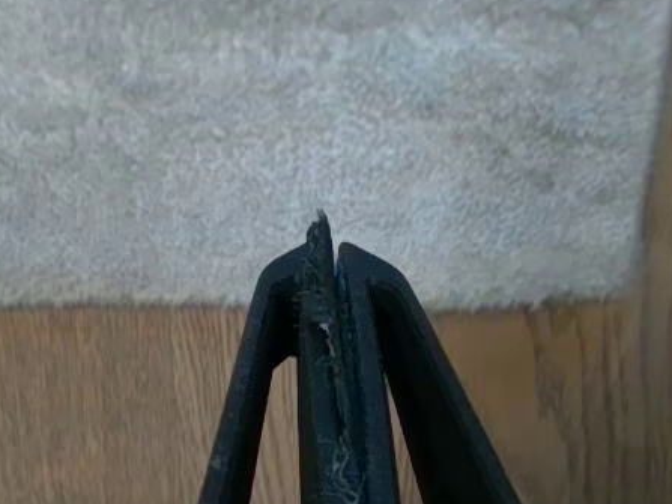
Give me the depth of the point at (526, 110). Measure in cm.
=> 45.7 centimeters, roughly.
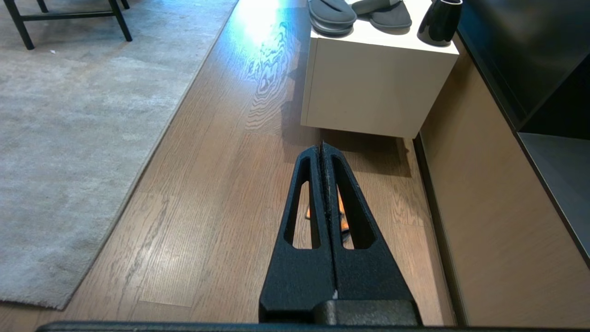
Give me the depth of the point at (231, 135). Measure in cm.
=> 106.1 centimeters, roughly.
